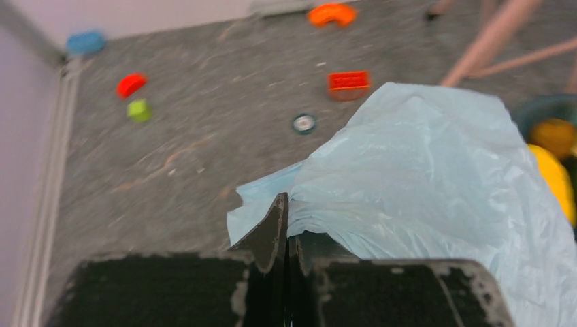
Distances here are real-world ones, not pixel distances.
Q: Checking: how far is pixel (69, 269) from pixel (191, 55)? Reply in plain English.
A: The actual distance between pixel (69, 269) and pixel (191, 55) is close to 411mm.
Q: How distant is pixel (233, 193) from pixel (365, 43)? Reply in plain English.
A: A straight line from pixel (365, 43) to pixel (233, 193) would be 371mm long.
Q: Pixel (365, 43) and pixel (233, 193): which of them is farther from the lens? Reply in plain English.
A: Of pixel (365, 43) and pixel (233, 193), the one sitting further away is pixel (365, 43).
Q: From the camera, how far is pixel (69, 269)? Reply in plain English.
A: The z-distance from the camera to pixel (69, 269) is 424mm.
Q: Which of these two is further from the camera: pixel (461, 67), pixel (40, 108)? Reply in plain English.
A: Looking at pixel (461, 67) and pixel (40, 108), the one further back is pixel (40, 108).
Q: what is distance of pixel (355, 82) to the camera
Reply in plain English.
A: Pixel (355, 82) appears at a camera distance of 482mm.
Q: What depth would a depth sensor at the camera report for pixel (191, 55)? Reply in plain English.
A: The z-distance from the camera to pixel (191, 55) is 567mm.
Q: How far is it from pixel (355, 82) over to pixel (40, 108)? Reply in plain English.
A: Pixel (40, 108) lies at a distance from pixel (355, 82) of about 586mm.
